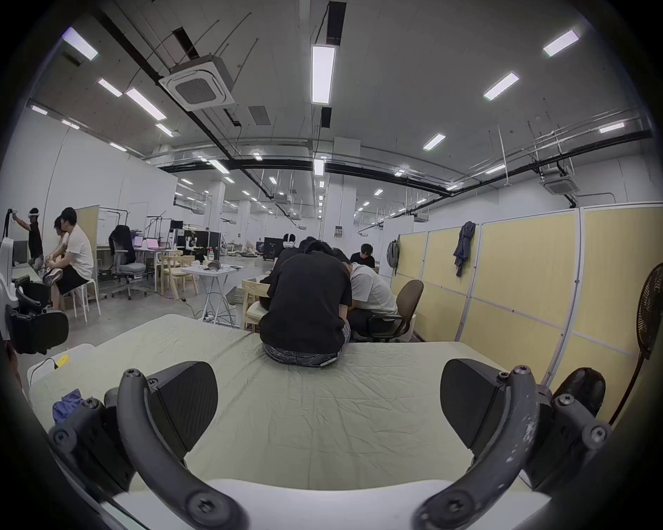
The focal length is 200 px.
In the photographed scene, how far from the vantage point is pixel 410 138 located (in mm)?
5662

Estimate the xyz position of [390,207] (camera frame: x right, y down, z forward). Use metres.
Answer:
(2.559, -2.485, 8.213)

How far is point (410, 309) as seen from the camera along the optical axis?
4.992ft

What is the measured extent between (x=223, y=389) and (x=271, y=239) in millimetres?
8098

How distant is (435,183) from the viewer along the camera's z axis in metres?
6.750

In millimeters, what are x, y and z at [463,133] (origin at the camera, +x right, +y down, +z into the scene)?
(4215, -4193, 4522)

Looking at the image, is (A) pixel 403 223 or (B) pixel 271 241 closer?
(A) pixel 403 223

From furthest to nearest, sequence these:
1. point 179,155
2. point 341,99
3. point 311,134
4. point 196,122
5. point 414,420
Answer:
point 179,155, point 311,134, point 341,99, point 196,122, point 414,420

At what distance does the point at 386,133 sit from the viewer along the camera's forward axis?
569.6 cm

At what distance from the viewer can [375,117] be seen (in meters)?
4.926

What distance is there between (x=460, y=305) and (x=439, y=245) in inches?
31.96

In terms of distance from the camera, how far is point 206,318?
203.6cm

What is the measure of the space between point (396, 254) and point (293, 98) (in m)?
5.107

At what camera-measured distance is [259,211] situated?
8.153 meters

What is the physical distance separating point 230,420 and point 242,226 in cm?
837.3

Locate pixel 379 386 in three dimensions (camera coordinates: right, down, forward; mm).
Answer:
(189, 479, 679)

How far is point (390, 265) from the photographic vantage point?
130.73 inches

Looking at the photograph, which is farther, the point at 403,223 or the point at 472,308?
the point at 403,223

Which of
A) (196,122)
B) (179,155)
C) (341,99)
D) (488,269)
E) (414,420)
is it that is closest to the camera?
(414,420)

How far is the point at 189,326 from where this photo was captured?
36.14 inches

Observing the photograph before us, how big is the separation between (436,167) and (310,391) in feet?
29.496

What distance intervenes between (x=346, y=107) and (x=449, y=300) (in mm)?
5802

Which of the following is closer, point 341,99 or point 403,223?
point 403,223
